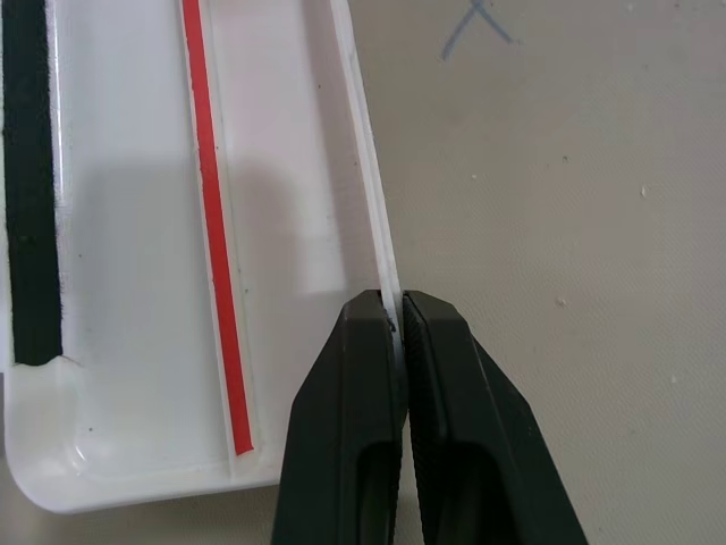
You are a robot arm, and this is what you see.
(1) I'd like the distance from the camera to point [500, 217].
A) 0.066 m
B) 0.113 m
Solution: B)
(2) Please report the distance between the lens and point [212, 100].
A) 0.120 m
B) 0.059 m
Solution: A)
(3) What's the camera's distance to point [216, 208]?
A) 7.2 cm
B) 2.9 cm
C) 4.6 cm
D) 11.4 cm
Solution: D)
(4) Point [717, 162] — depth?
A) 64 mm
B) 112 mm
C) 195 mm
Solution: B)
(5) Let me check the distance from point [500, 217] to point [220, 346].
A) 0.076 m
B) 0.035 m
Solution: A)
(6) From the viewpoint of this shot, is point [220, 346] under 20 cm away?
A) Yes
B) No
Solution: A)
